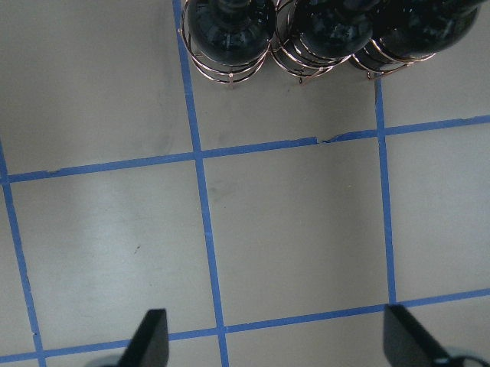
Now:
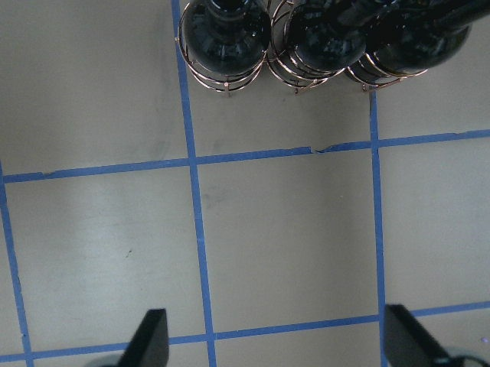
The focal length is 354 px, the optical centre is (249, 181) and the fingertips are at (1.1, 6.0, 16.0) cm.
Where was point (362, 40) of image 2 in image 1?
[369, 26]
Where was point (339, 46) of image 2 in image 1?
[345, 32]
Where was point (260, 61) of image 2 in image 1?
[264, 51]
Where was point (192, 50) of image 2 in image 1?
[196, 40]
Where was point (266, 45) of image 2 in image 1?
[271, 33]
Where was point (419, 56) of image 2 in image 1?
[427, 39]
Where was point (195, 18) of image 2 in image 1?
[199, 8]
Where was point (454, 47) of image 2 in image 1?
[462, 29]
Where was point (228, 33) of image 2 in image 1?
[233, 21]
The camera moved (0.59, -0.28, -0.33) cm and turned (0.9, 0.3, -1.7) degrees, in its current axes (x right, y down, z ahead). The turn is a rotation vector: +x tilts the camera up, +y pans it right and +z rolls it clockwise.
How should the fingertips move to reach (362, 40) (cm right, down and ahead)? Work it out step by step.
Same point in image 1: (369, 26)
Lens distortion: small
Corrected for the turn = (369, 26) rotated by (-0.9, -0.3, 1.7) degrees = (371, 36)
Disparity in x = 371 - 362 = 9 px, too small to triangulate
Depth by eye ≈ 28.8 cm
Right of the camera = (x - centre x) · depth / focal length = (362 - 249) · 28.8 / 354 = 9.2 cm
Down from the camera = (y - centre y) · depth / focal length = (40 - 181) · 28.8 / 354 = -11.5 cm
Offset = (right, down, depth) - fingertips = (9.2, -11.5, 28.8) - (1.1, 6.0, 16.0) = (8.1, -17.5, 12.8) cm
Between the fingers? no
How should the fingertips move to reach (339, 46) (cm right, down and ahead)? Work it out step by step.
Same point in image 1: (345, 32)
Lens distortion: small
Corrected for the turn = (345, 32) rotated by (-0.9, -0.3, 1.7) degrees = (347, 42)
Disparity in x = 347 - 339 = 8 px, too small to triangulate
Depth by eye ≈ 28.1 cm
Right of the camera = (x - centre x) · depth / focal length = (339 - 249) · 28.1 / 354 = 7.1 cm
Down from the camera = (y - centre y) · depth / focal length = (46 - 181) · 28.1 / 354 = -10.7 cm
Offset = (right, down, depth) - fingertips = (7.1, -10.7, 28.1) - (1.1, 6.0, 16.0) = (6.0, -16.7, 12.1) cm
Between the fingers? no
